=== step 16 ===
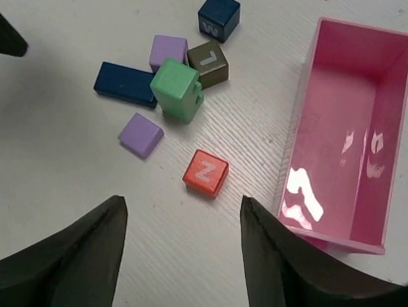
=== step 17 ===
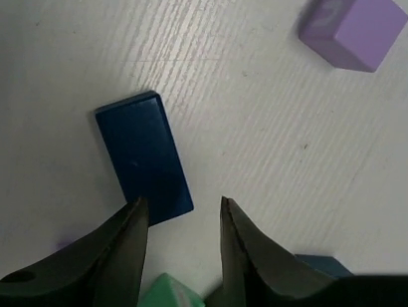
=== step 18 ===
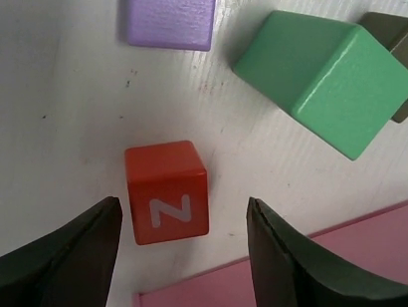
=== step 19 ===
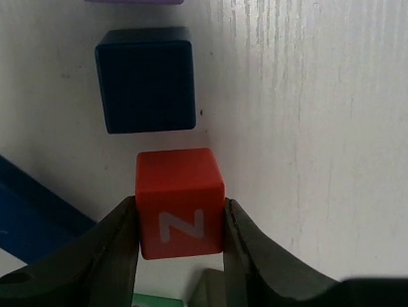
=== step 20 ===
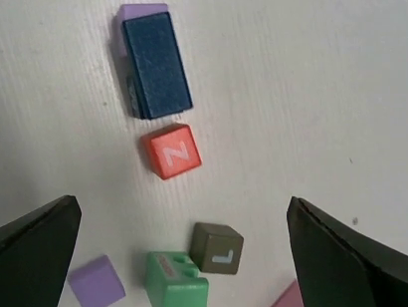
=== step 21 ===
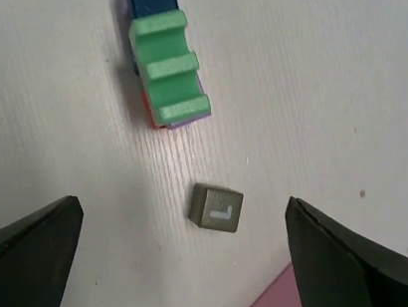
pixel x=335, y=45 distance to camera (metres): 0.330
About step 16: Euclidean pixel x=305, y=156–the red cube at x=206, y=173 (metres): 0.092
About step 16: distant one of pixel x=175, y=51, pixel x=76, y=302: pixel x=175, y=51
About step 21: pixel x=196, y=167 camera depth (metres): 0.300
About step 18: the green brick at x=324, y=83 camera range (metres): 0.106
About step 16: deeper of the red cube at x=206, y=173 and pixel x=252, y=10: pixel x=252, y=10
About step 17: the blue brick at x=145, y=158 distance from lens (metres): 0.177
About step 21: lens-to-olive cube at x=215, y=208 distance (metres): 0.274
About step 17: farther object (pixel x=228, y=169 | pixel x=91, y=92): pixel x=228, y=169
